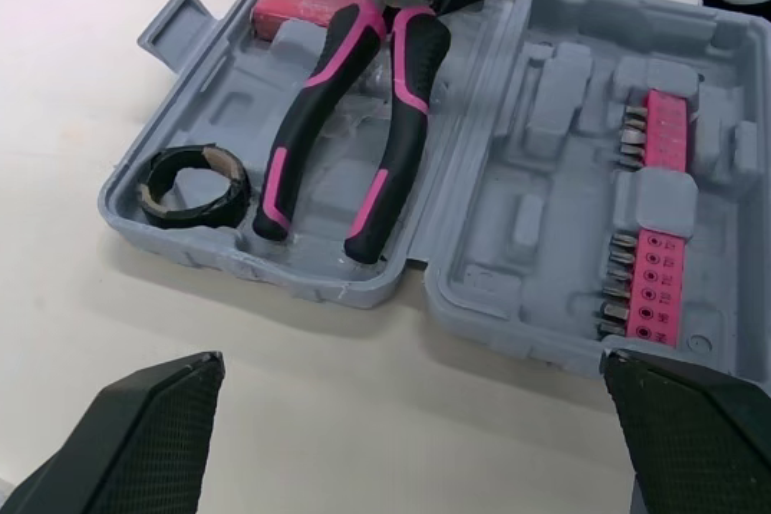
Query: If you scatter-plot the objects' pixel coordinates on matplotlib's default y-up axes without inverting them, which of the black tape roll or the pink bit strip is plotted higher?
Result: the black tape roll
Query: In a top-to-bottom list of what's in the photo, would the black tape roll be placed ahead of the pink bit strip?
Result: no
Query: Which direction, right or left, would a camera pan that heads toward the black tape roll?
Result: left
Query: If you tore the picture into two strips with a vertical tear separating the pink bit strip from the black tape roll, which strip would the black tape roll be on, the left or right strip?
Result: left
